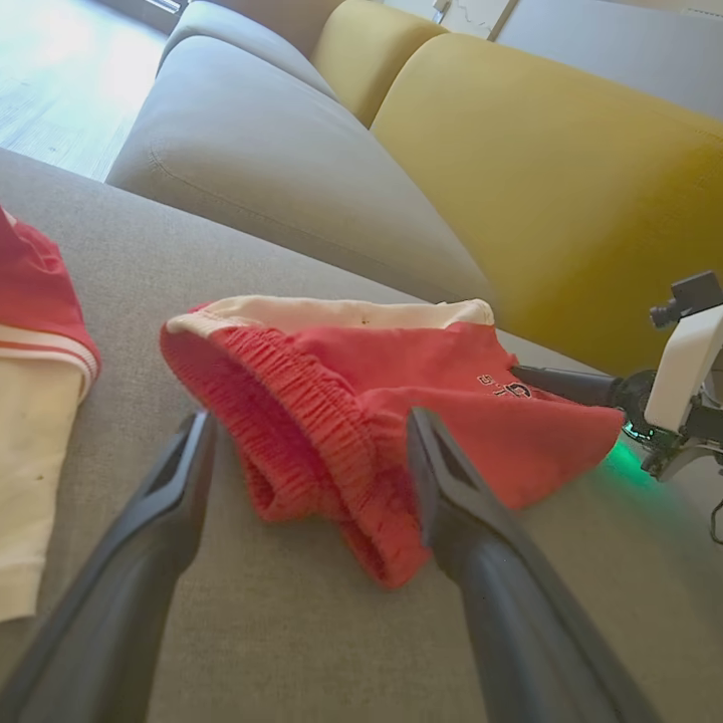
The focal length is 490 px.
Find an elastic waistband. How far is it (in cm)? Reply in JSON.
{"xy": [307, 423], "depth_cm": 15.8}
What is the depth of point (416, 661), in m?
0.18
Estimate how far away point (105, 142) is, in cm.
139.7
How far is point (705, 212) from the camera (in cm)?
62.9
